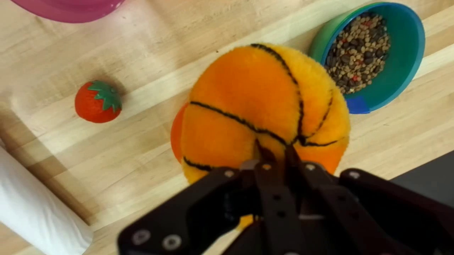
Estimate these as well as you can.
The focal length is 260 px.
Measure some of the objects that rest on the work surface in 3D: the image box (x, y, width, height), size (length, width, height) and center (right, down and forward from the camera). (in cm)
1. teal bowl: [309, 2, 116, 112], [11.9, 10.2, 5.3], [15.4, -8.5, 29.7] cm

